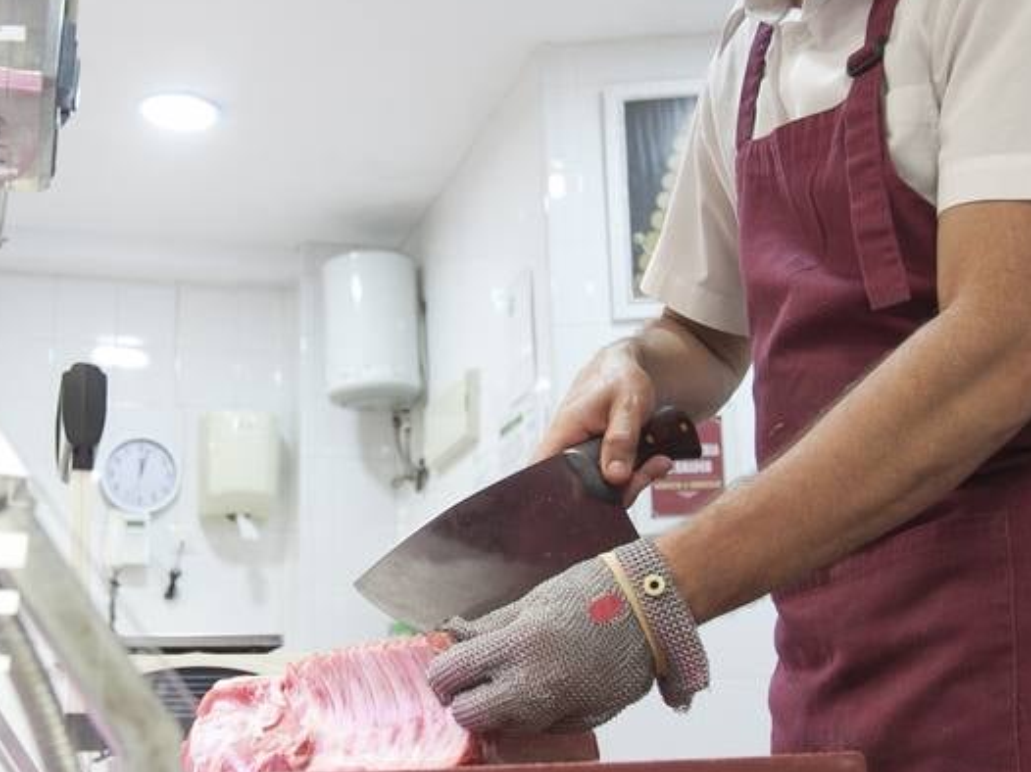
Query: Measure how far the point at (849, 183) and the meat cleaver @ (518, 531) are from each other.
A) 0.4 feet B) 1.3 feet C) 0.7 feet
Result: B
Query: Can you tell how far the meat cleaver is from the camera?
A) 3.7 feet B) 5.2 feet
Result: B
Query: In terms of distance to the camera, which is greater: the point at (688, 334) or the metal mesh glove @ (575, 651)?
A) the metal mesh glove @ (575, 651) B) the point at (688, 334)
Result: B
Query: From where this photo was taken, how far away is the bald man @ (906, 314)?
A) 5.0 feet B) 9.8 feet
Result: A
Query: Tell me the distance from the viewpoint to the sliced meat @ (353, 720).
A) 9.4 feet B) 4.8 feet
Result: B
